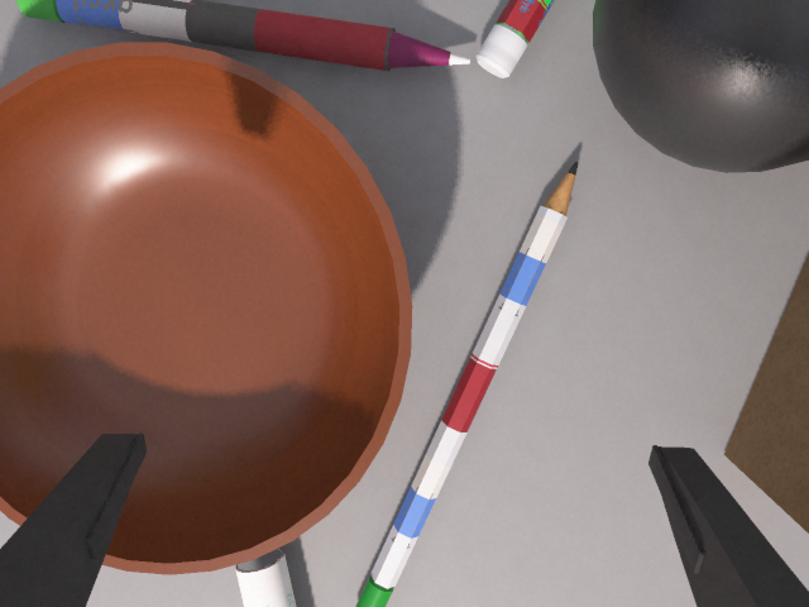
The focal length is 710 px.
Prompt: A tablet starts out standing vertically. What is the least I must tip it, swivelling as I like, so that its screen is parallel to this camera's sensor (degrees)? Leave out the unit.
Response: 81

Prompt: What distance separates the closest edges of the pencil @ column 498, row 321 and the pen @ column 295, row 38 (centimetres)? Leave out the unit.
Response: 3.8

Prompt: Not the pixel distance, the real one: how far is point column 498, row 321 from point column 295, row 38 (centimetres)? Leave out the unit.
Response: 9.2

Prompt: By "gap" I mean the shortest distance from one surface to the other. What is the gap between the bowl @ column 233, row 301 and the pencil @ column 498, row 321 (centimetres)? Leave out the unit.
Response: 2.4

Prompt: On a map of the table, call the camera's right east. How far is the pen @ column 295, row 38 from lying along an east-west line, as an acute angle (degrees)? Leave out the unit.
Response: 10

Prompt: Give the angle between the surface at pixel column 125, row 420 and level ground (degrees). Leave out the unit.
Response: 30

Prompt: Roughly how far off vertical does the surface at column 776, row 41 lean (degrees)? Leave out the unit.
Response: 67

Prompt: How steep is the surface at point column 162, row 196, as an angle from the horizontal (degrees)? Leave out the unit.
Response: 0

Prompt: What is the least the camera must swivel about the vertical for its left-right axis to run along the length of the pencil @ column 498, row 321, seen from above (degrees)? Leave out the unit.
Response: 66

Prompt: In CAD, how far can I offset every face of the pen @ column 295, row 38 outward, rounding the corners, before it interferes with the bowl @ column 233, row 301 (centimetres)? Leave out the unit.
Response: 1.9

